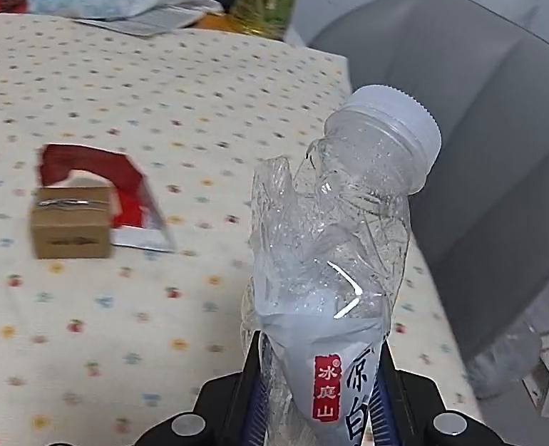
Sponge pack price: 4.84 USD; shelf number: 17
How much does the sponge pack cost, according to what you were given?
4.84 USD

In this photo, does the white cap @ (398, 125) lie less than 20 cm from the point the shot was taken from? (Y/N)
Y.

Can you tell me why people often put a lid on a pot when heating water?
A lid traps heat and steam, so the water boils faster and uses less energy.

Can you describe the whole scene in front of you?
A crumpled clear plastic bottle with a white cap and a label with Chinese characters is in front of my black gripper. Behind it is a pale surface with colourful spots, where a small brown box sits beside a red and white item. A grey padded surface runs along the right side, and a few blurry items are at the far edge.

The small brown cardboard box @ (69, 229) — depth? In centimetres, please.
21.2 cm.

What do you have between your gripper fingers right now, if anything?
A crushed clear plastic bottle

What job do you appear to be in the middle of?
Picking up or moving a crumpled bottle

